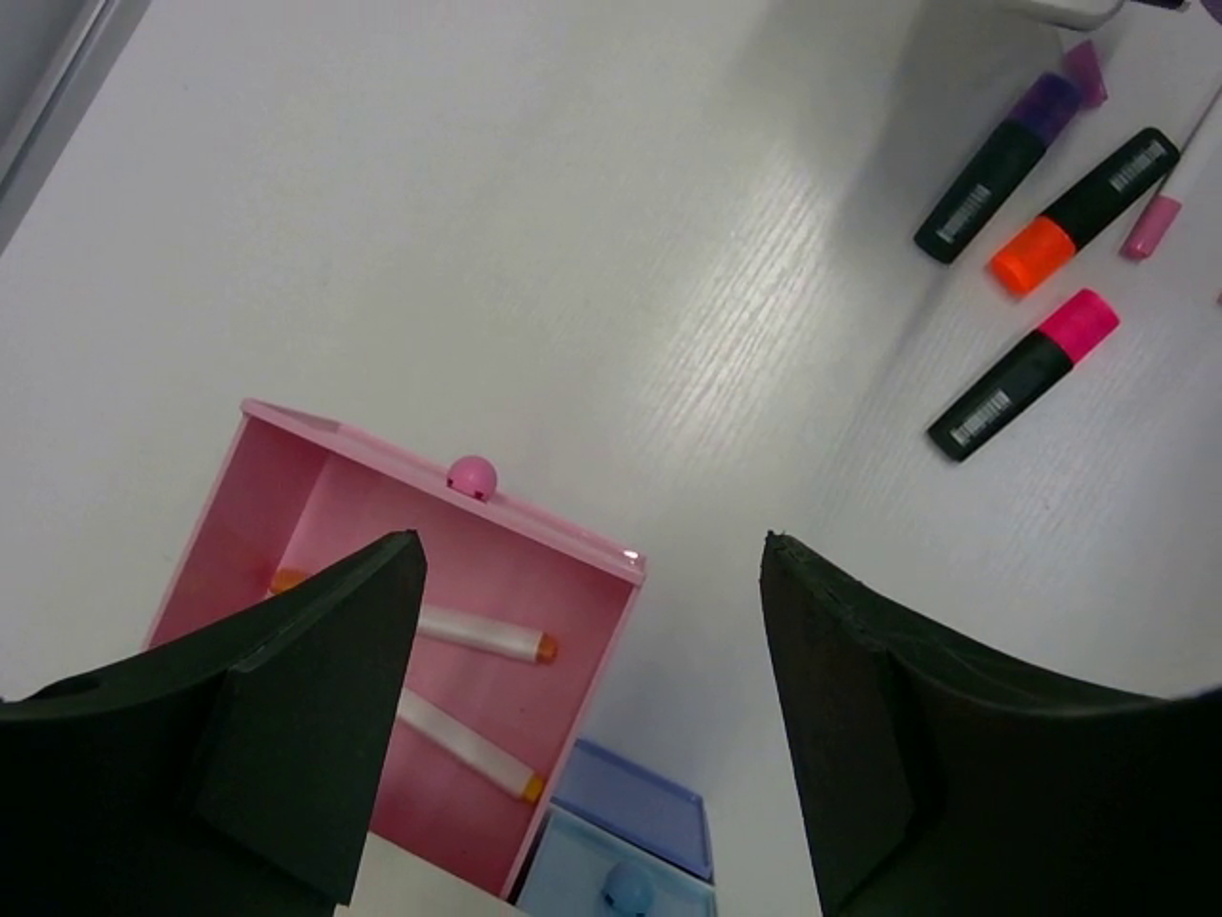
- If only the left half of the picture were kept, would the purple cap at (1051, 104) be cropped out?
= yes
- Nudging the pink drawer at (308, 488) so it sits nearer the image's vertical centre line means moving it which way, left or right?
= right
